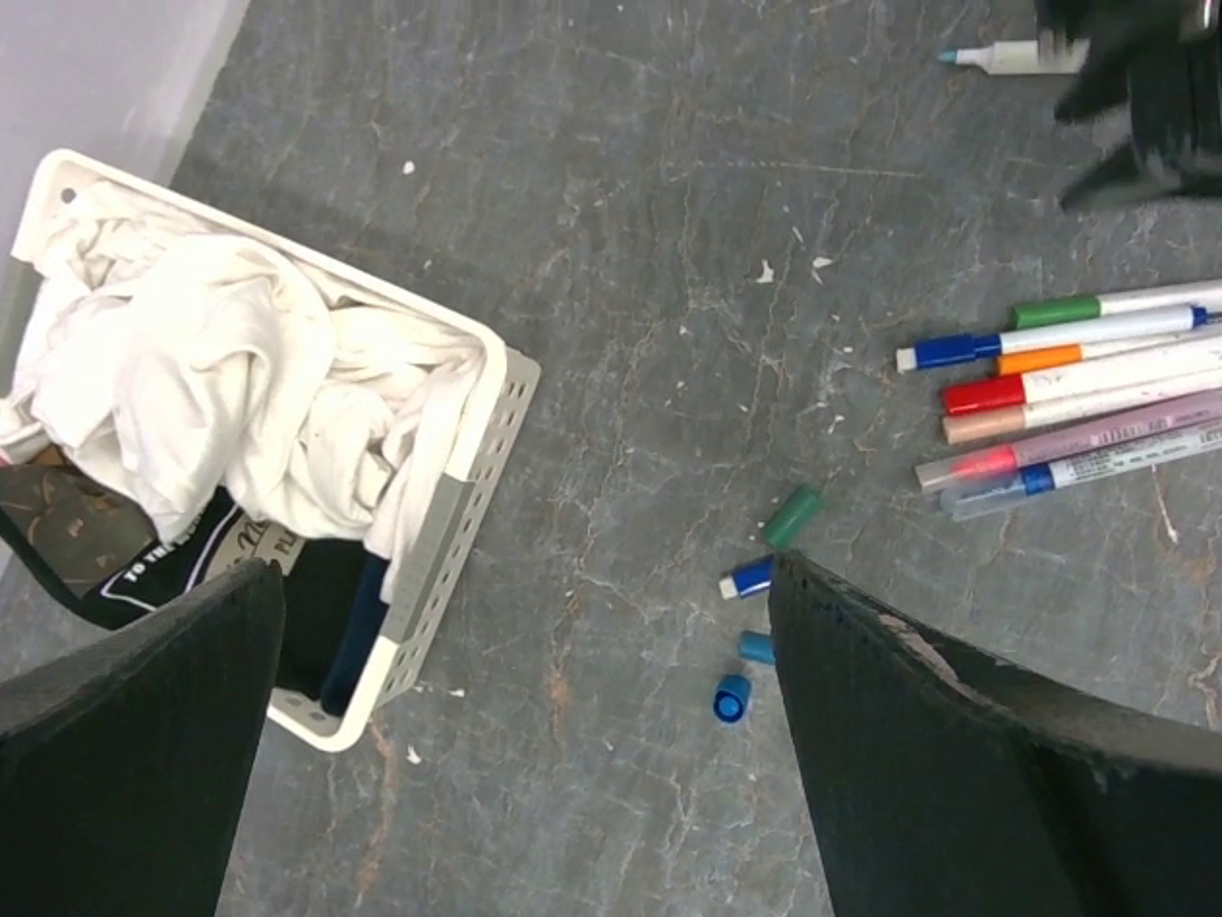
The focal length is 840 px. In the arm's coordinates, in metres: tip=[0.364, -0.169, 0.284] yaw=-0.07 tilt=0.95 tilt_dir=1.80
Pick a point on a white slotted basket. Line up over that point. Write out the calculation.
White slotted basket: pixel (472, 484)
Going straight down, the gripper lands at: (741, 511)
Offset right in the image ~ -0.103 m
Offset up in the image ~ 0.013 m
Image right, in the arm's axes = (cos(yaw), sin(yaw)) = (cos(-0.07), sin(-0.07)) = (0.998, -0.070)
Image up, in the arm's axes = (-sin(yaw), cos(yaw)) = (0.070, 0.998)
Move = offset right * image right + offset up * image up = -0.103 * (0.998, -0.070) + 0.013 * (0.070, 0.998) = (-0.102, 0.020) m
Target = tip + move = (0.364, -0.169) + (-0.102, 0.020) = (0.262, -0.149) m
Distance to move = sqrt((-0.102)**2 + 0.020**2) = 0.104 m
Lined up before the move (within 0.02 m)? 0.104 >= 0.02, so no
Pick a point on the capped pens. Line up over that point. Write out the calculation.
Capped pens: pixel (1114, 380)
Going straight down, the gripper lands at: (741, 511)
Offset right in the image ~ 0.150 m
Offset up in the image ~ 0.054 m
Image right, in the arm's axes = (cos(yaw), sin(yaw)) = (cos(-0.07), sin(-0.07)) = (0.998, -0.070)
Image up, in the arm's axes = (-sin(yaw), cos(yaw)) = (0.070, 0.998)
Move = offset right * image right + offset up * image up = 0.150 * (0.998, -0.070) + 0.054 * (0.070, 0.998) = (0.153, 0.043) m
Target = tip + move = (0.364, -0.169) + (0.153, 0.043) = (0.517, -0.126) m
Distance to move = sqrt(0.153**2 + 0.043**2) = 0.159 m
Lined up before the move (within 0.02 m)? 0.159 >= 0.02, so no
